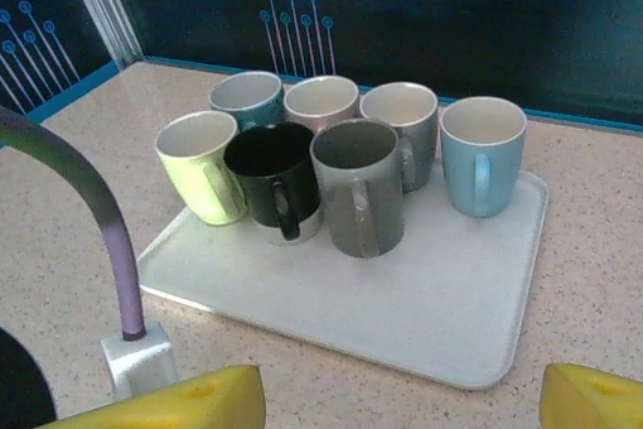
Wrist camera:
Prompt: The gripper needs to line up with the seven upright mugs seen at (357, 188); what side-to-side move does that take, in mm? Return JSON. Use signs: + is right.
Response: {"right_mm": -33}

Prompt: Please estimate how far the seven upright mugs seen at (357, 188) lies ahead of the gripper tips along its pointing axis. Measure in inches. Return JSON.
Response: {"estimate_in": 12.2}

